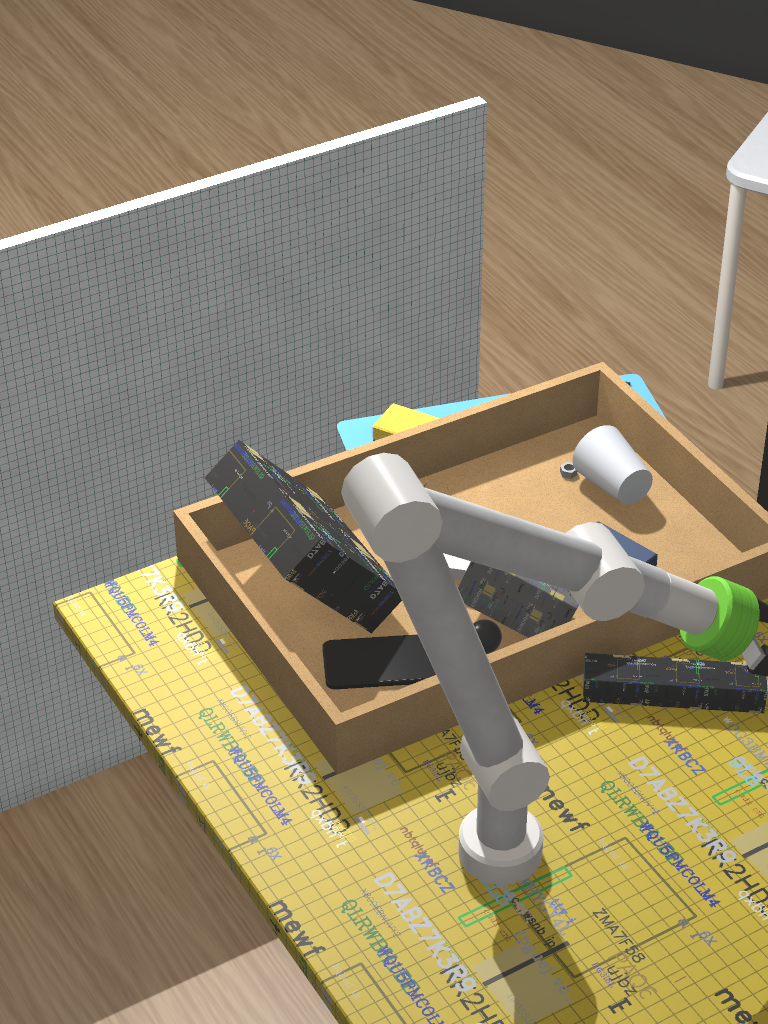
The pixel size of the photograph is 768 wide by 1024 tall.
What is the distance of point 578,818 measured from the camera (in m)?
2.220

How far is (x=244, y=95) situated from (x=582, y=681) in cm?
272.8

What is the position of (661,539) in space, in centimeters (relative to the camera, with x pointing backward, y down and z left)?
(-255.6, 3.3, -33.2)

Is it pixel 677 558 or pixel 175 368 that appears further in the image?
pixel 175 368

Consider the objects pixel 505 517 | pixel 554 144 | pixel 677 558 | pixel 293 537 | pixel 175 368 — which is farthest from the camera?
pixel 554 144

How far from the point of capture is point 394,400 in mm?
3094

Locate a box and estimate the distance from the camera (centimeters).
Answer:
(304, 537), 231.7 centimeters

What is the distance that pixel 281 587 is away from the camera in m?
2.493

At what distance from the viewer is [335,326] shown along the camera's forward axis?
295.2 centimetres

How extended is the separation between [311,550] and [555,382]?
20.38 inches

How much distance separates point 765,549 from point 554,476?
1.061 ft

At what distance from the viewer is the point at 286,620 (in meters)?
2.449

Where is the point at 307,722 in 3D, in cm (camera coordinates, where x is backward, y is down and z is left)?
(-230.0, 22.7, 8.2)

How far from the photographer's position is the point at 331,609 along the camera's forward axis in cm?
246.3

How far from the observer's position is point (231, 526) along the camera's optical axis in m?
2.532

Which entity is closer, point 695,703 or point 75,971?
point 695,703

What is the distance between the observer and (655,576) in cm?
204.9

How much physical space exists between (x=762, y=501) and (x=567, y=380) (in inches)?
21.45
